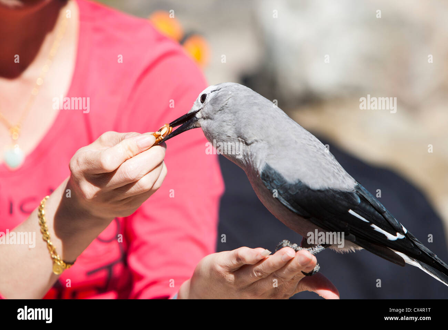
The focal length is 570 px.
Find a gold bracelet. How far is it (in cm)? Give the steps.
Pixel: (49, 245)
Edges: (39, 205), (61, 273)
Apparent size = √((61 − 39)² + (273 − 205)²) = 71 px
Actual size ≈ 6.0 cm
Distance = focal length × actual size ÷ apparent size = 570 × 6.0 ÷ 71 = 48.2 cm
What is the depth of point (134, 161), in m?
0.416
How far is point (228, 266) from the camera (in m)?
0.439
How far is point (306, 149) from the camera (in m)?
0.423
